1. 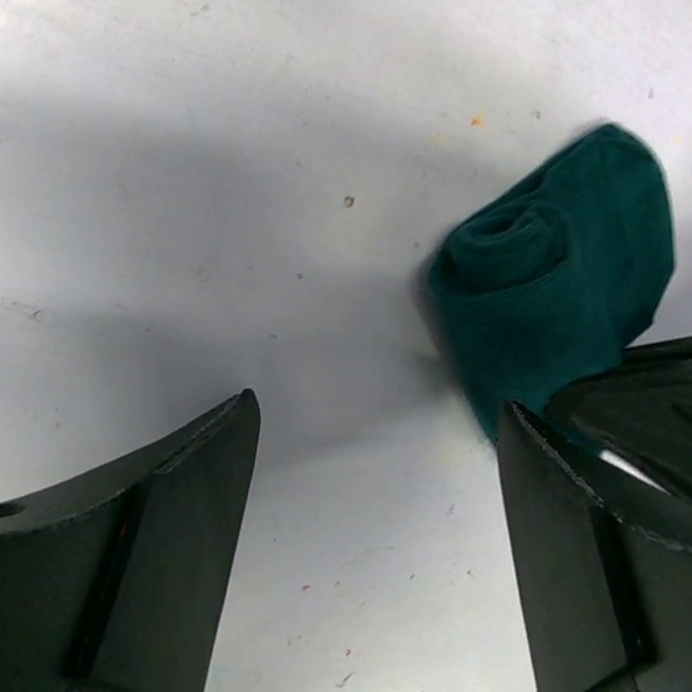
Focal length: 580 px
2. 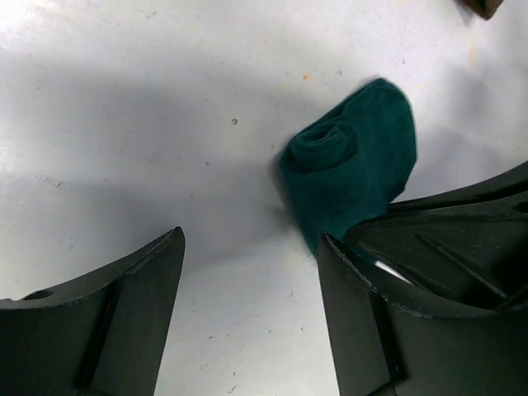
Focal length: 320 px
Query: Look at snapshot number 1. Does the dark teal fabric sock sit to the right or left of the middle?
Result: right
